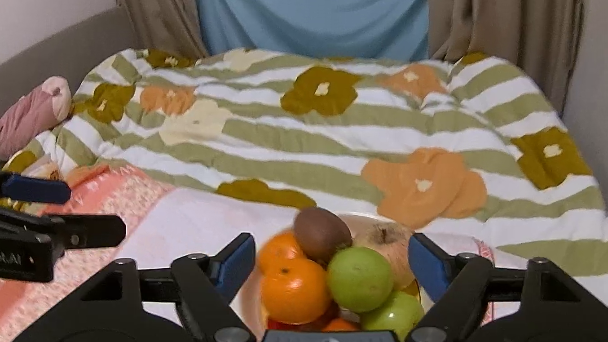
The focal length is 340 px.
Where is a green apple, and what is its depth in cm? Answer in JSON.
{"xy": [360, 277], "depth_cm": 24.2}
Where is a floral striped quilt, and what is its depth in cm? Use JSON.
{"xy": [462, 148], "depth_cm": 75.7}
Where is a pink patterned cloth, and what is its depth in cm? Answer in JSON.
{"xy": [43, 109], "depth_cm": 84.0}
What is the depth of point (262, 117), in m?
0.97
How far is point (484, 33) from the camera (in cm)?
102.5
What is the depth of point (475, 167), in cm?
70.5
